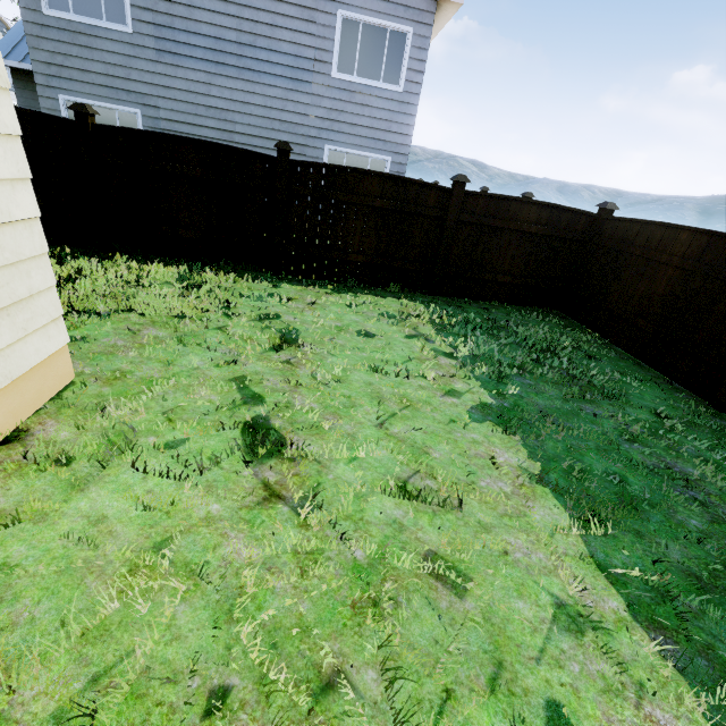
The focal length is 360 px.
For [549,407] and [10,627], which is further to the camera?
[549,407]

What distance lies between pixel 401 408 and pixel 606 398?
2.83 m

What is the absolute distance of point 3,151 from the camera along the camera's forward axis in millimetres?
2277

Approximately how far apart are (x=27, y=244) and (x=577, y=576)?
4.25 m

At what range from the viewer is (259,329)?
4.73 meters

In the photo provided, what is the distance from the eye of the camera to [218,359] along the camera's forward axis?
3908mm

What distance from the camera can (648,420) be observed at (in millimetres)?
4223

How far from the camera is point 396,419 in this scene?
345cm

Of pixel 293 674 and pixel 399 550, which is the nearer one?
pixel 293 674

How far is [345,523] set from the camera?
7.68 ft

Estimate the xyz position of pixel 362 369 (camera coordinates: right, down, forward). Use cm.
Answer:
(-1, 7, 419)

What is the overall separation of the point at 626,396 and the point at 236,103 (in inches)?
453

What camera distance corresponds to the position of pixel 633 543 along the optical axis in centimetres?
257

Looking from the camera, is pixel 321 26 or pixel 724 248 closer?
pixel 724 248

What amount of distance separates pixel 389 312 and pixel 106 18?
10637mm

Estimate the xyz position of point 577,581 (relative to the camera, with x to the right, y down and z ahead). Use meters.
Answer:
(1.27, 1.29, 2.15)

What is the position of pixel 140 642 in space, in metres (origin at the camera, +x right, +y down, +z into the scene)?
(-1.00, 1.25, 1.62)

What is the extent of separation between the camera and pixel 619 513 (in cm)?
272

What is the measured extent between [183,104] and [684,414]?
12.9 metres

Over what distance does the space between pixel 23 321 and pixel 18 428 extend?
767mm

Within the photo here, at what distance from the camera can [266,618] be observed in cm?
172

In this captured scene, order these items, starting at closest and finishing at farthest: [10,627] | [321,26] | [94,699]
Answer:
[94,699], [10,627], [321,26]

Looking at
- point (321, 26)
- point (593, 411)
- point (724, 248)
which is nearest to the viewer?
point (593, 411)
